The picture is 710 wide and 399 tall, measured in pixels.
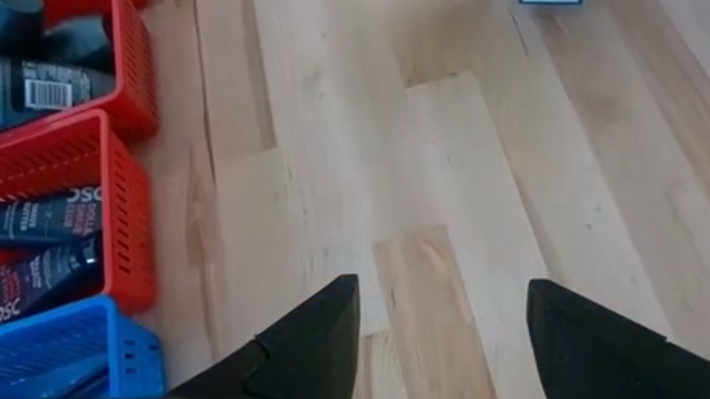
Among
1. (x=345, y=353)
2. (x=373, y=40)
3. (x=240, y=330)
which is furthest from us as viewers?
(x=373, y=40)

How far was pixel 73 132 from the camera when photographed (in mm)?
300

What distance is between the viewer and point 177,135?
34.7cm

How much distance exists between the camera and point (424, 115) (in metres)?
0.307

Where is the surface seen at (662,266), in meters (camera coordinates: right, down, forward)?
(0.157, 0.034, 0.241)

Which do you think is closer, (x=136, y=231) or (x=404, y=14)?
(x=136, y=231)

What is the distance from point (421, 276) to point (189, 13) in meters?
0.267

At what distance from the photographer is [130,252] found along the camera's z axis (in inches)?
11.12

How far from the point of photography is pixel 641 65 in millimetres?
284

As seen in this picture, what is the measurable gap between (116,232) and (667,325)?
0.283 metres

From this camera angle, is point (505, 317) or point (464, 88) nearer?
point (505, 317)

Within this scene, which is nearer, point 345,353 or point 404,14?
point 345,353

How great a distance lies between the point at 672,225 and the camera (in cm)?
24.7

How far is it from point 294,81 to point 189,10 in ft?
0.377

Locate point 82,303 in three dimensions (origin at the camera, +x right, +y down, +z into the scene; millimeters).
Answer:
(-127, 49, 245)

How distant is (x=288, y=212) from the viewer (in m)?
0.305

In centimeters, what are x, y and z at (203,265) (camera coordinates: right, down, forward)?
(-8.9, 3.9, 30.6)

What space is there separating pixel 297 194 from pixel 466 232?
4.10 inches

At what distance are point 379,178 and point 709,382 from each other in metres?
0.244

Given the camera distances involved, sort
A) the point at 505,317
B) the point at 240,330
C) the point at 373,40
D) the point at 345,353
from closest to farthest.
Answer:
the point at 345,353 < the point at 505,317 < the point at 240,330 < the point at 373,40

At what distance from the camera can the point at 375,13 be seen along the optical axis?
34.6cm

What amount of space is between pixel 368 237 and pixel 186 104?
16.5cm

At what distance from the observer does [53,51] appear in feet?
1.108
